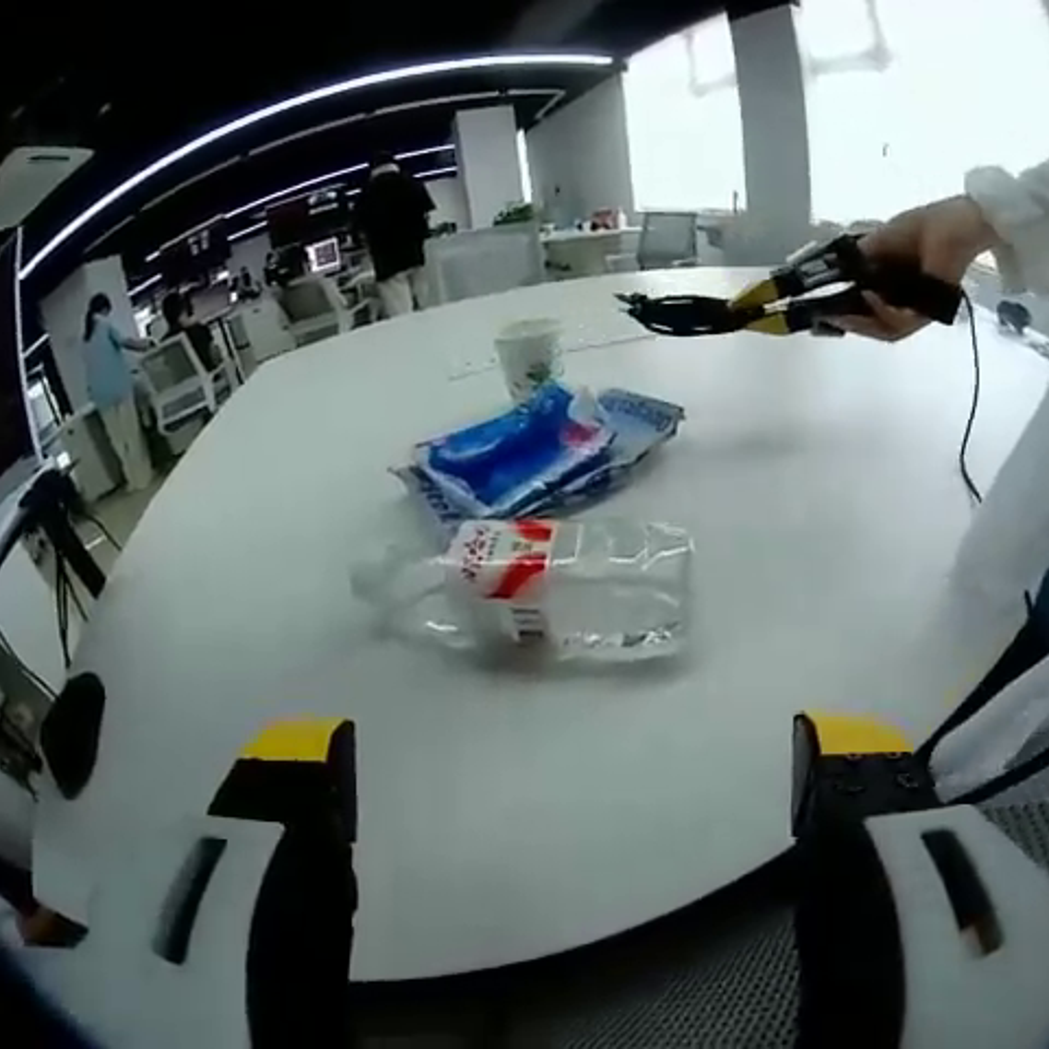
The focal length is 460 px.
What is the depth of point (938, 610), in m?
0.20
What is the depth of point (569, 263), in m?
3.48
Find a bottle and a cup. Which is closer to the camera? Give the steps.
Bottle: at (567, 588), depth ~ 19.4 cm
Cup: at (527, 344), depth ~ 38.6 cm
Depths: 19.4 < 38.6
Closer: bottle
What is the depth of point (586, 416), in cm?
36.0
